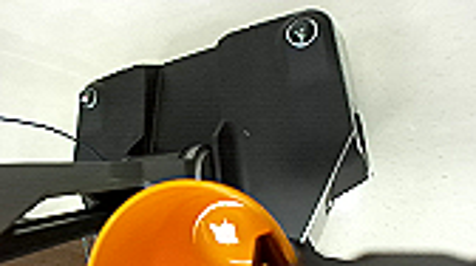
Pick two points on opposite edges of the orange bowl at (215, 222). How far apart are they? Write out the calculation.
True span ≈ 8.8 cm
Edges: (106, 222), (276, 222)
Span in pixels = 276 - 106 = 170 px
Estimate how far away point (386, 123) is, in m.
0.64
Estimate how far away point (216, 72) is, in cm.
55.7
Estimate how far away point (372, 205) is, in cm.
64.2
